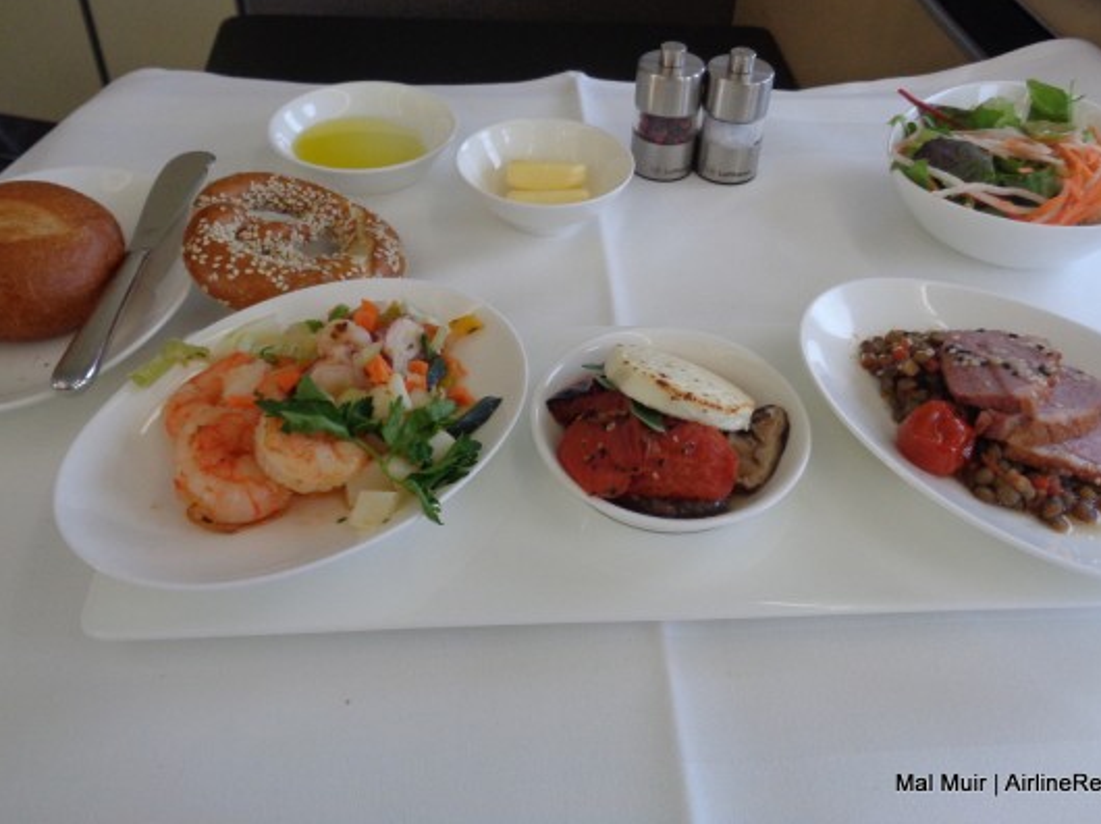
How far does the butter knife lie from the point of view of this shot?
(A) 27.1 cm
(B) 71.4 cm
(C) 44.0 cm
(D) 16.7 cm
(C)
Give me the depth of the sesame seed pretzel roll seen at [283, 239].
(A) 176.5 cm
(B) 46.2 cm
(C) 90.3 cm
(B)
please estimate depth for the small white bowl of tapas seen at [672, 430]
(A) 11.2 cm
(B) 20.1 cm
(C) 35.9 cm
(C)
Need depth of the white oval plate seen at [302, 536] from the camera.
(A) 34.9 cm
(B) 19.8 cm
(A)
